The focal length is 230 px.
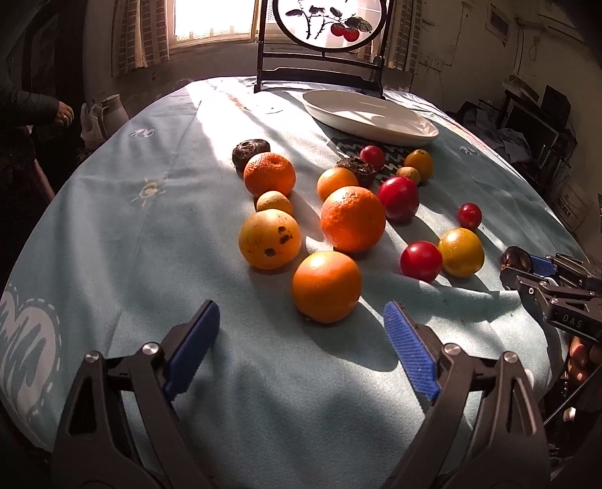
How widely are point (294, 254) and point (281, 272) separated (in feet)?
0.053

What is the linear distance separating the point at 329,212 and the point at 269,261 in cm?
4.9

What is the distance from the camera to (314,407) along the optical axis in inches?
3.30

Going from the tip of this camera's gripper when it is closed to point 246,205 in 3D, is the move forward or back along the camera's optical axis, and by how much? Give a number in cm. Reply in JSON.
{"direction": "forward", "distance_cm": 6.0}

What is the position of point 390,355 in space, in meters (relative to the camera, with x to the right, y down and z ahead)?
(0.049, 0.064, 0.108)

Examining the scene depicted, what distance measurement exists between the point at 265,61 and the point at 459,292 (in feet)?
4.132

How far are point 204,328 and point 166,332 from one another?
4.1 cm

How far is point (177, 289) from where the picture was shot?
5.12 inches

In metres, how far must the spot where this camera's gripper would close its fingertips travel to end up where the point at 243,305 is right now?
0.034

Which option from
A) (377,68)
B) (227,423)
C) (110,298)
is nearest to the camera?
(227,423)

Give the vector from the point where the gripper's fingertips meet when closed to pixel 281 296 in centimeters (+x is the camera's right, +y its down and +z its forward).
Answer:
(-1.1, 0.0, 0.5)

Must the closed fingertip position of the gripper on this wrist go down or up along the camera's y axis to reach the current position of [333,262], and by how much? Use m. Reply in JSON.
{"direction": "up", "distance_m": 0.023}

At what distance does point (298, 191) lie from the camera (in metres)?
0.211

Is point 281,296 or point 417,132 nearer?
point 281,296

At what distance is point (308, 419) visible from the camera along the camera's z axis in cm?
7.9

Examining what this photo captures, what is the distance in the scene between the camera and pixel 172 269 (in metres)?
0.140

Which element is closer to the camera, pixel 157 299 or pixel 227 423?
pixel 227 423

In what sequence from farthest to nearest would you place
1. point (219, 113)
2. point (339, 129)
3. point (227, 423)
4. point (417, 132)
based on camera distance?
point (417, 132) > point (219, 113) > point (339, 129) > point (227, 423)

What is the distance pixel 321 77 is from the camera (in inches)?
21.08

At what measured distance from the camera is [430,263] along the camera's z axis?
0.452ft

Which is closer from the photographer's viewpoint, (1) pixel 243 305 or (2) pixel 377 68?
(1) pixel 243 305

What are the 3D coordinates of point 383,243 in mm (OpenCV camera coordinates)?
(65, 4, 175)

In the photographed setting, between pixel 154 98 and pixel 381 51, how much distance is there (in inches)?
45.86

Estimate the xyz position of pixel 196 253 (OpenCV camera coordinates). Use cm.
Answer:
(-7.4, 1.1, 15.2)

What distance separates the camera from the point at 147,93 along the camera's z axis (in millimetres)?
888

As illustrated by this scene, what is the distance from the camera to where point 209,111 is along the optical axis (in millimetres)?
344
